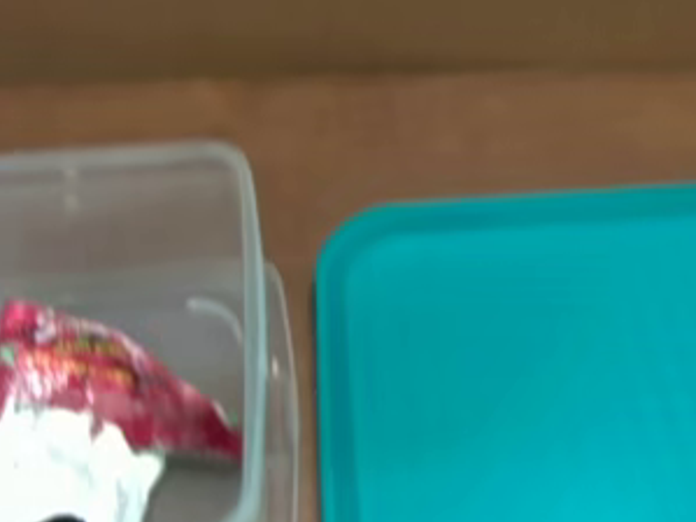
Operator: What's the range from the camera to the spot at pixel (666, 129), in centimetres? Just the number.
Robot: 50.0
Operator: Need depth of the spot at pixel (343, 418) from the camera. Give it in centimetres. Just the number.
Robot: 38.4
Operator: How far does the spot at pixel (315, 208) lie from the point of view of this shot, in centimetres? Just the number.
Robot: 47.6
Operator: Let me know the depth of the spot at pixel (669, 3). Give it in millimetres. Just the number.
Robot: 496
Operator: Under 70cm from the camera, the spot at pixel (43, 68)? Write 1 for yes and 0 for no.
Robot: 1
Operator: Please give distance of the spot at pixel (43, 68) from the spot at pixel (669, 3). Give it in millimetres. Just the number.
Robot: 427
